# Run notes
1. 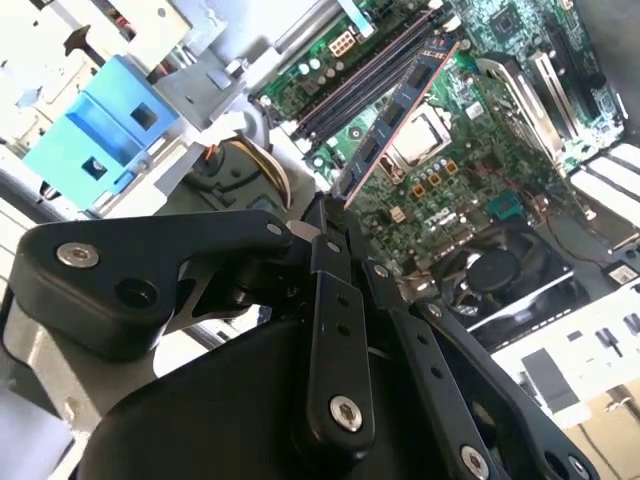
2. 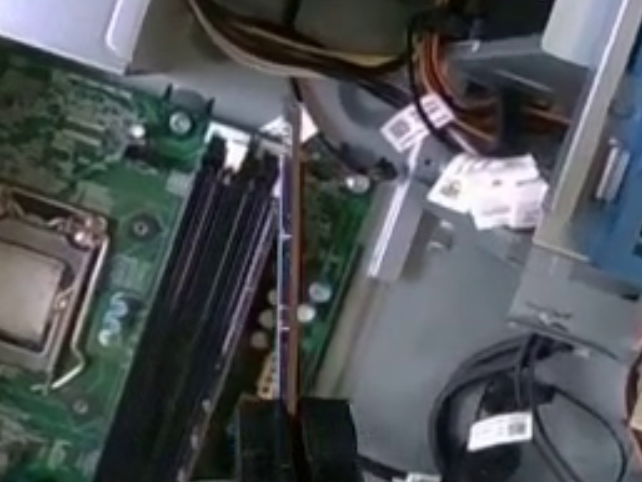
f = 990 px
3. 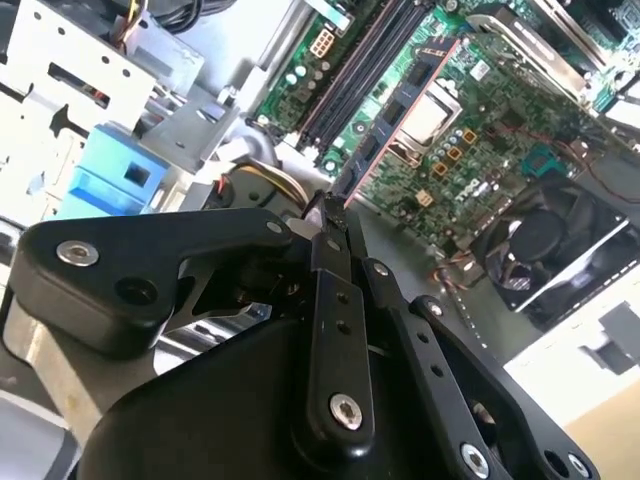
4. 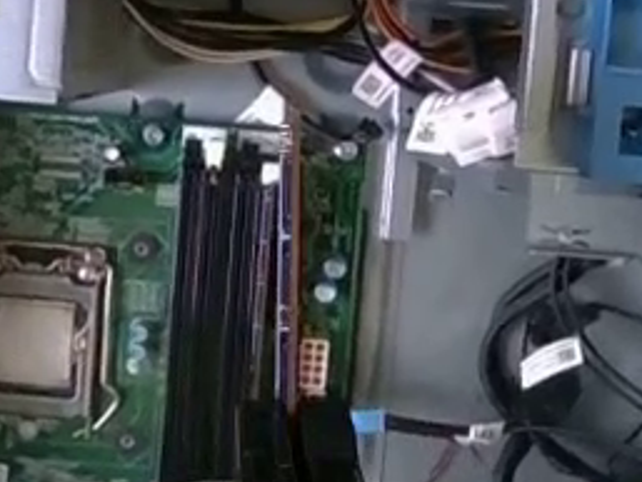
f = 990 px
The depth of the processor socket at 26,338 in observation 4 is 36.7 cm.
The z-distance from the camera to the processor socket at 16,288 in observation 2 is 37.4 cm.
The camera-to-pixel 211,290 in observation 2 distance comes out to 37.8 cm.
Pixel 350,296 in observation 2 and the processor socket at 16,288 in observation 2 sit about 13.2 cm from each other.
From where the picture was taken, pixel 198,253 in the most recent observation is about 36.7 cm away.
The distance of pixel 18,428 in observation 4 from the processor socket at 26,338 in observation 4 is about 3.6 cm.
